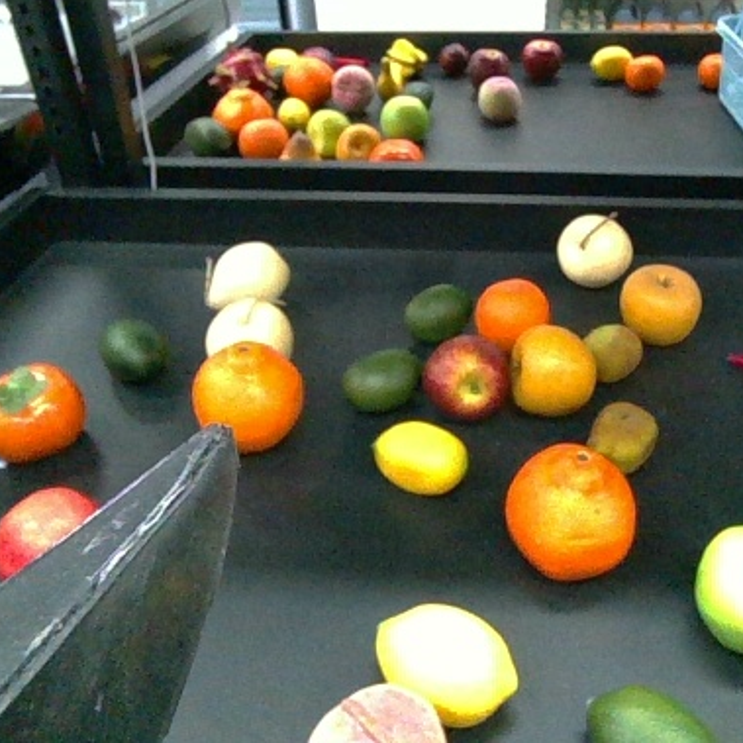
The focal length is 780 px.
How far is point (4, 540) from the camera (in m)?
0.544
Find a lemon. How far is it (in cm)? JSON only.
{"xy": [438, 649], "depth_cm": 49.2}
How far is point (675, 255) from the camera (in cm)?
101.7
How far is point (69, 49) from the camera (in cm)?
96.0
